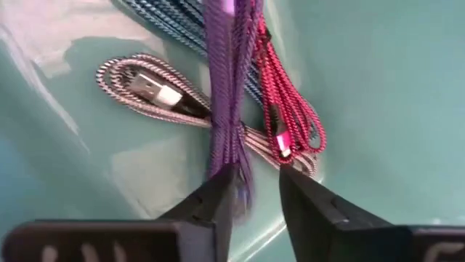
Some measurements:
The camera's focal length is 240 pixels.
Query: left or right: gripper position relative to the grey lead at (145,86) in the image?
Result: right
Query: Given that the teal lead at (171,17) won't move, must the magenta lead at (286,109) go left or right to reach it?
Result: left
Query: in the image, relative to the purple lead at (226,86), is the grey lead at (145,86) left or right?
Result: left
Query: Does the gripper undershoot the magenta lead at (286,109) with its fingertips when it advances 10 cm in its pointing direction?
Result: No
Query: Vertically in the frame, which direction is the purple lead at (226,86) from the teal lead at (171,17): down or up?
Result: down
